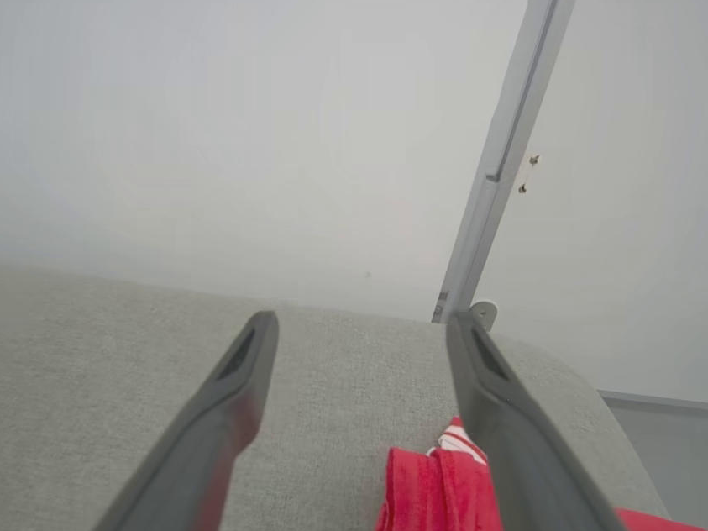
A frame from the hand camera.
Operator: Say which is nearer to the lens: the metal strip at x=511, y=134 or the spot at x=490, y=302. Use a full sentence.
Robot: For the metal strip at x=511, y=134 versus the spot at x=490, y=302, closer to the camera is the metal strip at x=511, y=134.
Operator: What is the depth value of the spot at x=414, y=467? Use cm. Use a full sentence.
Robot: The spot at x=414, y=467 lies at roughly 21.3 cm from the camera.
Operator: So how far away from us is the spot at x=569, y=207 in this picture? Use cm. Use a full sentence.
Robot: The spot at x=569, y=207 is at a depth of 55.0 cm.
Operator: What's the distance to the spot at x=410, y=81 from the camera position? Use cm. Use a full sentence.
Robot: The distance from the camera to the spot at x=410, y=81 is 42.9 cm.
